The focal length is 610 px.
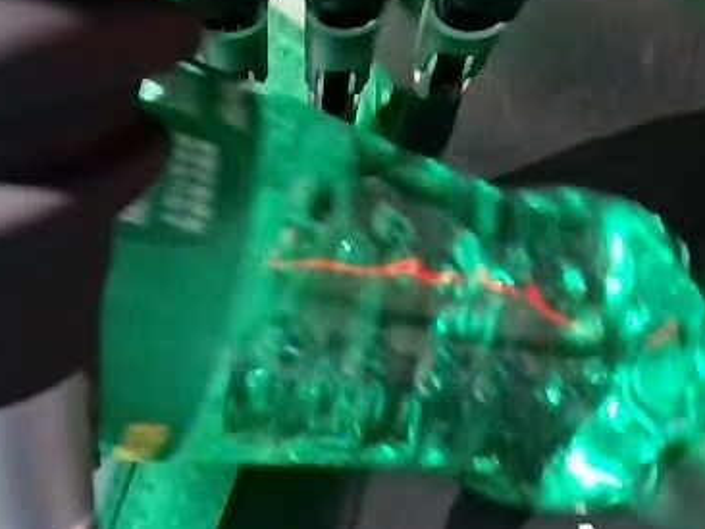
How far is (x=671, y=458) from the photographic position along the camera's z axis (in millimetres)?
122

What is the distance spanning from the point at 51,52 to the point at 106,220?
0.016 m

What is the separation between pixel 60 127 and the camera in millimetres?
47

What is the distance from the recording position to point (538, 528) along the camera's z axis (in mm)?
137

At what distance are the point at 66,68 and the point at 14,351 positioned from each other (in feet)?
0.085

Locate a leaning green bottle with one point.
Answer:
(461, 337)

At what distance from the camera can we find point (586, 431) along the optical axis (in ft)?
0.388

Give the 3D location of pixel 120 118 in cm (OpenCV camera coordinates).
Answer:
(-2.1, -1.3, 5.3)

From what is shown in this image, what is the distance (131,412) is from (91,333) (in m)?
0.029

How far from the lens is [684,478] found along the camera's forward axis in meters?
0.126

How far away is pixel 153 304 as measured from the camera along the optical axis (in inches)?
3.17

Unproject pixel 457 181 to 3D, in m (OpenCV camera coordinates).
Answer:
(0.017, -0.014, 0.108)

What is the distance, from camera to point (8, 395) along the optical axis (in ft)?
0.177

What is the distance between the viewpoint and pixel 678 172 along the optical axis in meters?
0.151
